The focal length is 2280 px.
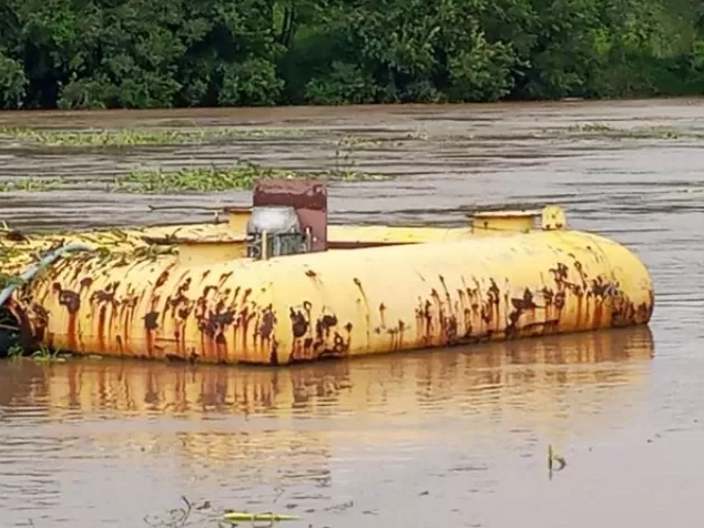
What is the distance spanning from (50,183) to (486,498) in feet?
67.3

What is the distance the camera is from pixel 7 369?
11.9 metres

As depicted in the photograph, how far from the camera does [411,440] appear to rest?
9.46 metres

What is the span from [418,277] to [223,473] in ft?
11.8

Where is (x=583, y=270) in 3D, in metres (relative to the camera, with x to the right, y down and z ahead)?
(1.34, 0.04, 13.16)

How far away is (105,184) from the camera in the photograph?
91.9 ft

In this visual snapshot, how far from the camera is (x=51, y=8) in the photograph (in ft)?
230

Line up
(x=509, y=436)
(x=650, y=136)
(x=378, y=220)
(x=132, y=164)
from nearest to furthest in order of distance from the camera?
(x=509, y=436) < (x=378, y=220) < (x=132, y=164) < (x=650, y=136)

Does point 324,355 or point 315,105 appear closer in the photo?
point 324,355

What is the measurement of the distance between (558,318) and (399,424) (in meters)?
3.31

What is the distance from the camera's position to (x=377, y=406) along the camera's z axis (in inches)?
411

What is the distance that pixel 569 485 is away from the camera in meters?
8.50

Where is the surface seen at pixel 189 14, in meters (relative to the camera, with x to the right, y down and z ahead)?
(-5.17, -7.89, 72.17)

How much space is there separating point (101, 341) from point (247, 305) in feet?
3.46

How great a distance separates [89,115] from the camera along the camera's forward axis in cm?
6325

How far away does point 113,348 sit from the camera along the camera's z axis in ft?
39.7

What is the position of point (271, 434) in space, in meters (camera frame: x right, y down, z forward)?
(-0.35, 0.73, 9.74)

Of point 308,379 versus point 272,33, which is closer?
point 308,379

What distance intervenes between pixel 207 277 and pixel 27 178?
18.5 m

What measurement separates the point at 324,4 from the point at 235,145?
121 feet

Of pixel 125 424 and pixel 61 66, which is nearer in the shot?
pixel 125 424

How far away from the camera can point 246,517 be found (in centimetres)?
793

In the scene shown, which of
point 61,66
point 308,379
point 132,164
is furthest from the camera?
point 61,66
